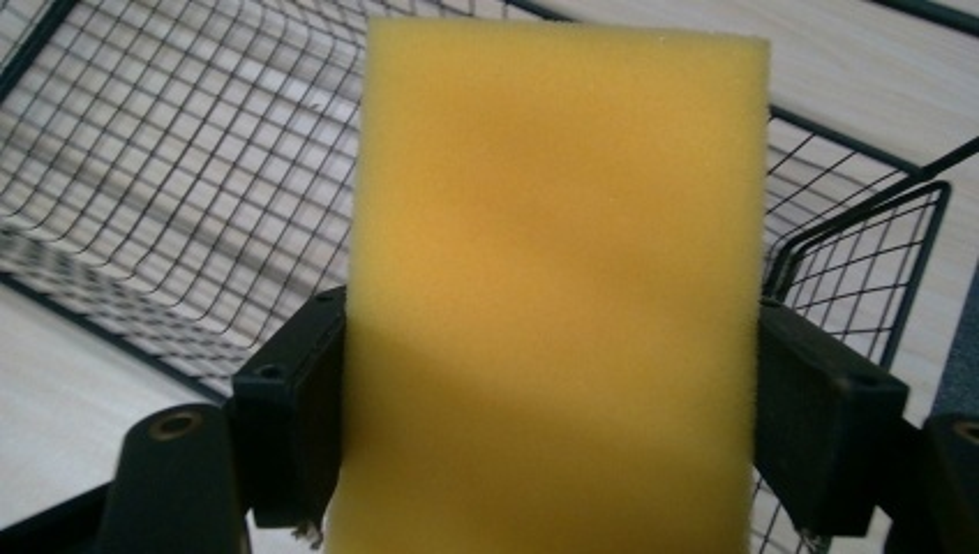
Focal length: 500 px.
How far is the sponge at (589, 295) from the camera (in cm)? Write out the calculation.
Actual size ≈ 6.5 cm
Edges: (350, 284), (755, 303)
Size in pixels = sqrt((755 - 350)^2 + (303 - 284)^2) = 405 px
Distance = focal length * actual size / size in pixels = 500 * 6.5 / 405 = 8.0 cm
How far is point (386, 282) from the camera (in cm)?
8.0
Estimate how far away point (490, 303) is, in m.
0.079
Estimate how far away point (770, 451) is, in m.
0.078
